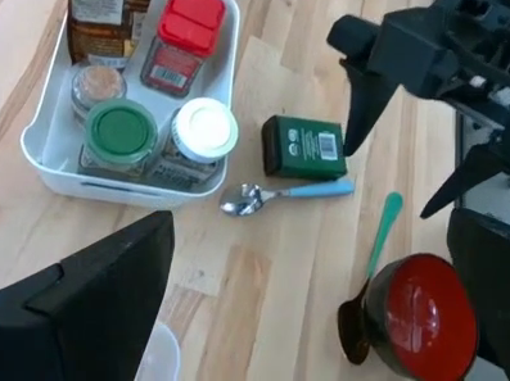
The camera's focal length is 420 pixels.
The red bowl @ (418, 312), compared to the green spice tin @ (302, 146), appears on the right side in the image.
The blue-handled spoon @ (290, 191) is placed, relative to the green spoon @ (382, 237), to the left in this shot.
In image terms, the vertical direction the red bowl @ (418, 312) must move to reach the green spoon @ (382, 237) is up.
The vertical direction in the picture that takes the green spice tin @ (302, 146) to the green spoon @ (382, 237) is down.
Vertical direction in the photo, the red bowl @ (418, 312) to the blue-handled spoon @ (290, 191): up.
